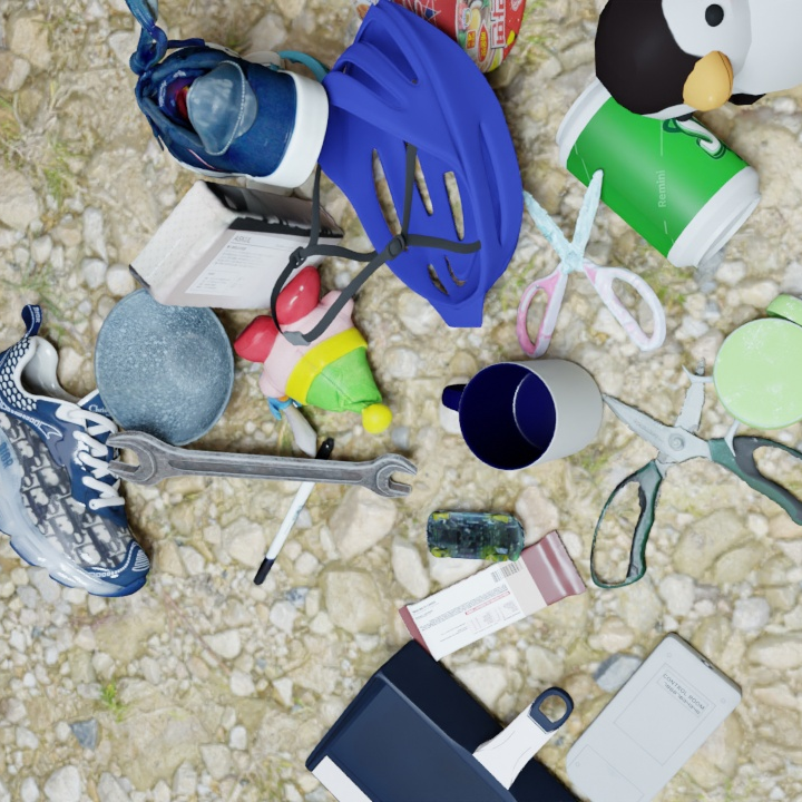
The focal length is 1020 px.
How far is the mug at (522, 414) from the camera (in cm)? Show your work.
Edge pixels: (441, 403), (603, 403)
Real size: about 12.3 cm
Size in the image = 603 - 441 = 162 px
Depth = focal length * real size / size in the image = 1020 * 12.3 / 162 = 77.4 cm
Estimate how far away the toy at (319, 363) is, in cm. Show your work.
Edge pixels: (261, 315), (379, 433)
Real size: about 13.7 cm
Size in the image = sqrt((379 - 261)^2 + (433 - 315)^2) = 167 px
Depth = focal length * real size / size in the image = 1020 * 13.7 / 167 = 83.7 cm
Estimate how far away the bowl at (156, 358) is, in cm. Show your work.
Edge pixels: (169, 305), (169, 444)
Real size: about 12.1 cm
Size in the image = 444 - 305 = 139 px
Depth = focal length * real size / size in the image = 1020 * 12.1 / 139 = 88.8 cm
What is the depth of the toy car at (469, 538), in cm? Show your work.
Edge pixels: (426, 532), (524, 538)
Real size: about 8.0 cm
Size in the image = sqrt((524 - 426)^2 + (538 - 532)^2) = 98 px
Depth = focal length * real size / size in the image = 1020 * 8.0 / 98 = 83.3 cm
